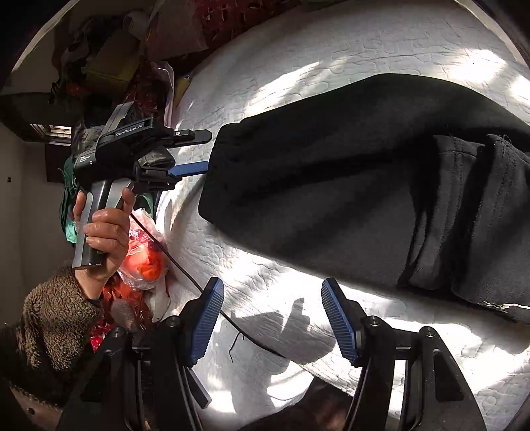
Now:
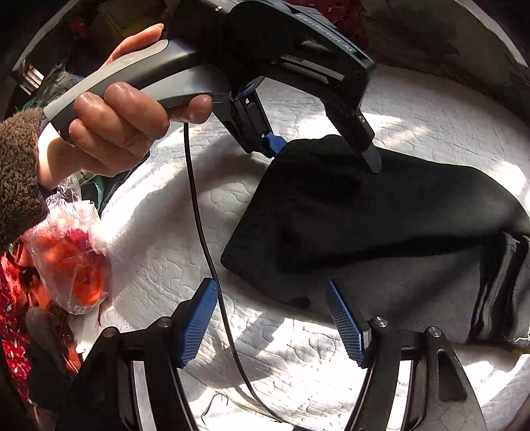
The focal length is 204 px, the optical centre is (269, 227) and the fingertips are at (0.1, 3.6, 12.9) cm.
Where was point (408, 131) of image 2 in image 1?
[325, 70]
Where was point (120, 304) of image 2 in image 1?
[177, 274]
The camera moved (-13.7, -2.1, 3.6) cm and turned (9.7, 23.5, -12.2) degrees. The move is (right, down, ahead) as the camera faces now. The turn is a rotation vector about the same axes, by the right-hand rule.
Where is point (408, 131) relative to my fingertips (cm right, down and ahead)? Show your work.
Same point in image 1: (325, 70)
Lens distortion: too large to triangulate
Estimated depth ≈ 16.5 cm
Right of the camera ≈ 15.0 cm
Down from the camera ≈ -10.4 cm
From the fingertips = (right, down, depth) − fingertips = (15.0, -10.4, 16.5) − (0.1, 3.6, 12.9) = (14.9, -14.0, 3.6) cm
Would the fingertips close on that exact spot? no
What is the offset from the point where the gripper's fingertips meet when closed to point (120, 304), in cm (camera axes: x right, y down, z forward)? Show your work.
Same point in image 1: (177, 274)
Lens distortion: too large to triangulate
Estimated depth ≈ 20.4 cm
Right of the camera ≈ -20.1 cm
Down from the camera ≈ 10.2 cm
From the fingertips = (right, down, depth) − fingertips = (-20.1, 10.2, 20.4) − (0.1, 3.6, 12.9) = (-20.2, 6.6, 7.5) cm
Would the fingertips close on that exact spot? no
